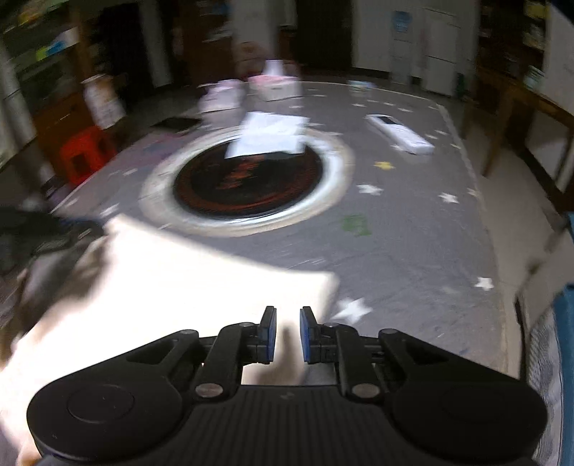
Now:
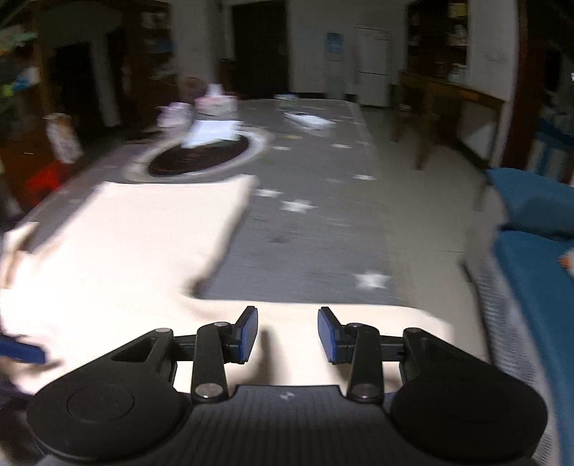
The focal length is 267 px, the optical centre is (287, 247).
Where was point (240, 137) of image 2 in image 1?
[306, 149]
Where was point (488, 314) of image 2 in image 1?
[531, 374]
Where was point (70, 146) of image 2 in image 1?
[111, 110]
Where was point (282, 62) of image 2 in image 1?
[346, 35]
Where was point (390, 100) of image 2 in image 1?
[457, 90]
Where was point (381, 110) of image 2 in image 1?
[446, 99]
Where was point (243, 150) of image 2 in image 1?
[312, 180]
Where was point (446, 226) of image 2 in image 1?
[507, 251]
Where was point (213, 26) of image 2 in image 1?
out of view
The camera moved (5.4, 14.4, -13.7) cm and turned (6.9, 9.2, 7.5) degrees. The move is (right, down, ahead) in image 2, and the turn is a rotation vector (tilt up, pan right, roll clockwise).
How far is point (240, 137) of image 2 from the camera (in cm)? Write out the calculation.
Same point in image 1: (306, 149)
Lens distortion: too large to triangulate
Depth ≈ 55.6 cm
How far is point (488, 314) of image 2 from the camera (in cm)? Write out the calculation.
Same point in image 1: (531, 374)
Lens distortion: too large to triangulate
Depth ≈ 73.7 cm
